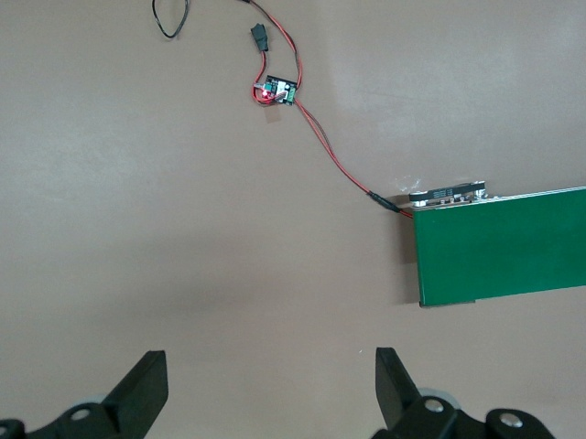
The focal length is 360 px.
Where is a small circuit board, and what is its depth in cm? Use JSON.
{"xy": [276, 86], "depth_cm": 54.7}
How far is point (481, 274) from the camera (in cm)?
52.9
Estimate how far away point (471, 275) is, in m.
0.530
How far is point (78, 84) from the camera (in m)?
0.563
